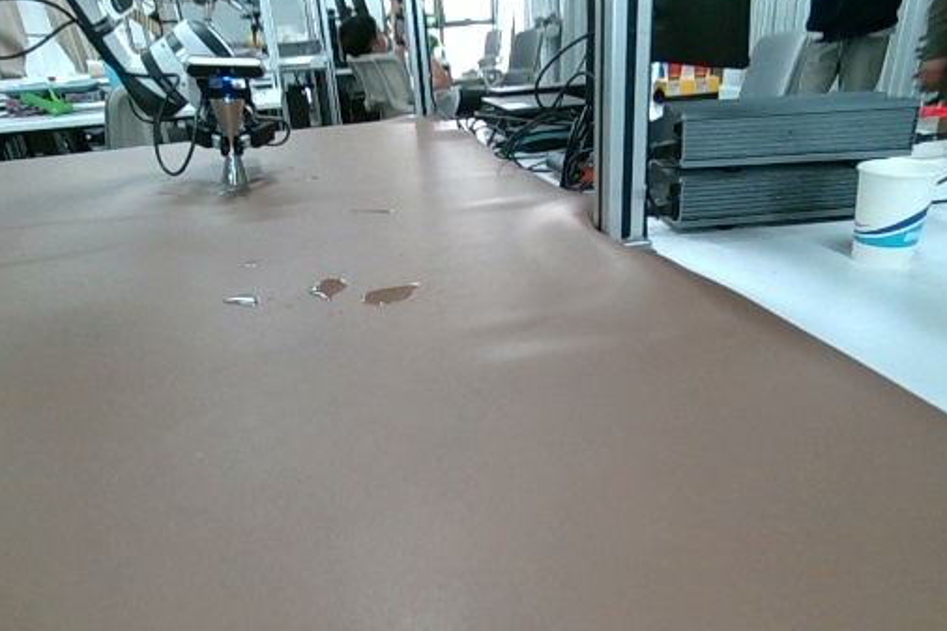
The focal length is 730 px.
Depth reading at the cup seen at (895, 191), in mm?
It's 637 mm away.

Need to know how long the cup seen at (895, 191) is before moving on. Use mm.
Approximately 96 mm.

